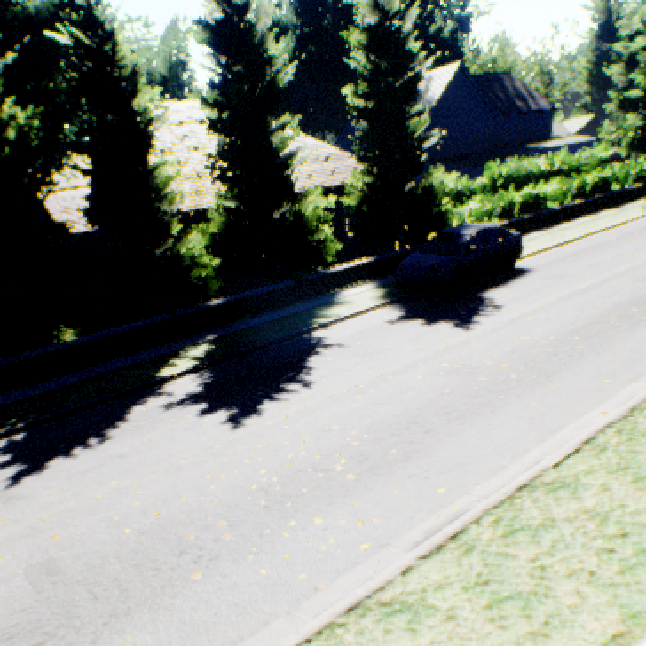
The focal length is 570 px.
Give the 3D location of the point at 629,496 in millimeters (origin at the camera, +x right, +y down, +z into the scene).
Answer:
(3287, 1883, 5975)

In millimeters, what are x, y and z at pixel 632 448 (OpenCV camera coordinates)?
(3819, 1580, 6967)

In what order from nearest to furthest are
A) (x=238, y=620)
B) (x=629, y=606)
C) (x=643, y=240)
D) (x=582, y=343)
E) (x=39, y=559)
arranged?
(x=629, y=606), (x=238, y=620), (x=39, y=559), (x=582, y=343), (x=643, y=240)

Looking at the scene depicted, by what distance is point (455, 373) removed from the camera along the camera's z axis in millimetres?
10787

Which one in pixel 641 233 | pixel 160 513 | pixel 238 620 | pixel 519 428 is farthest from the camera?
pixel 641 233

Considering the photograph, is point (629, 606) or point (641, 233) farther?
point (641, 233)

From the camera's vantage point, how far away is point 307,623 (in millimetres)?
4685

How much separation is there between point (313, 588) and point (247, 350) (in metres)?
9.50

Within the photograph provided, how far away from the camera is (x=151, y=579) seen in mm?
5778

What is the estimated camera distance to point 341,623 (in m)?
4.63

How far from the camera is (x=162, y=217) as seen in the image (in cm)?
1712

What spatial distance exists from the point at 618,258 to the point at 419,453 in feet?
47.4

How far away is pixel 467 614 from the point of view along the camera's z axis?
15.0ft

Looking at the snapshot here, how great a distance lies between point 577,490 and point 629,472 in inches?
28.2

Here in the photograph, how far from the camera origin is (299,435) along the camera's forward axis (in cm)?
898

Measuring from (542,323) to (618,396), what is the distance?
4.53 metres

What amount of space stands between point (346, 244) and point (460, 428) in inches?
728

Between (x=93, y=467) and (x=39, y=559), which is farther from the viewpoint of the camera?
(x=93, y=467)

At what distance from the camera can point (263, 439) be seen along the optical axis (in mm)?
9037

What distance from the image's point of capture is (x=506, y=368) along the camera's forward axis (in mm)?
10675

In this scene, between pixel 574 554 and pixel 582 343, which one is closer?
pixel 574 554

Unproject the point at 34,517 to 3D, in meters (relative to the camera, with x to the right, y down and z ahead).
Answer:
(-4.05, 2.73, 7.49)

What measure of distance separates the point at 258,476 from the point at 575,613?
178 inches
